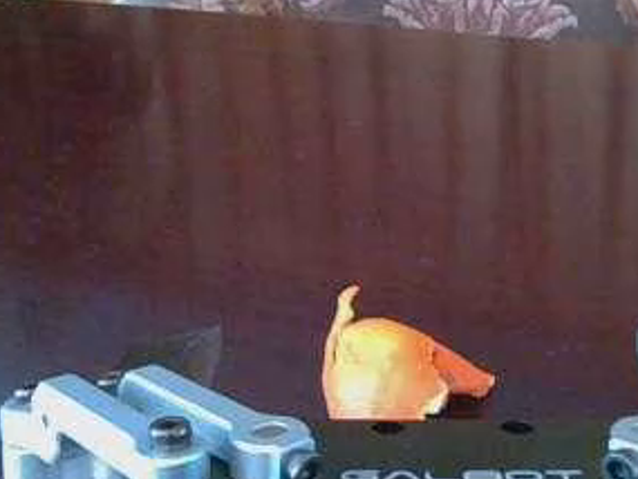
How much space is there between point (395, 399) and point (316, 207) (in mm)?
134

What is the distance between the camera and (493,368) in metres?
0.260

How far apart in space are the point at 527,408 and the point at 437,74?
0.812ft

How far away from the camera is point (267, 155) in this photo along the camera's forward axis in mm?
390

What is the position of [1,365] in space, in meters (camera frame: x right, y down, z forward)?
(-0.097, 0.038, 0.283)

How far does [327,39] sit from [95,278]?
0.838ft

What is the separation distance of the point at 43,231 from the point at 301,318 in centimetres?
12.2

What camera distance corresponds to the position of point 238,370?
27.1cm

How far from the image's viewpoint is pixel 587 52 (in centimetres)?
46.1

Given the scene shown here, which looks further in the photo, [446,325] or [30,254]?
[30,254]

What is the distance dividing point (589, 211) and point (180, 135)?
0.636 ft

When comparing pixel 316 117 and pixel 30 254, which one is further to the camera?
pixel 316 117

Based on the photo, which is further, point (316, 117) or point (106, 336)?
point (316, 117)

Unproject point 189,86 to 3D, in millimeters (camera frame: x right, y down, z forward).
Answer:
(-69, -83, 471)

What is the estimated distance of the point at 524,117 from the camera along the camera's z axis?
0.401 meters

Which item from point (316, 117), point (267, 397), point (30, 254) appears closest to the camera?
point (267, 397)

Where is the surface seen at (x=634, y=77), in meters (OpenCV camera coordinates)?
(0.161, -0.083, 0.430)

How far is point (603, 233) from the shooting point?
1.027 ft

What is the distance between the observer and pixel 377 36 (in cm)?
51.3

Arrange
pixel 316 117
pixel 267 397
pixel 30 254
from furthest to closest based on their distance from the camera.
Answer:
pixel 316 117
pixel 30 254
pixel 267 397

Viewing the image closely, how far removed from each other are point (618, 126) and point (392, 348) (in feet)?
0.668

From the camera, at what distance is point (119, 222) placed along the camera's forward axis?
35.0 centimetres

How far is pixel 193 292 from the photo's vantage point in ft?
1.007
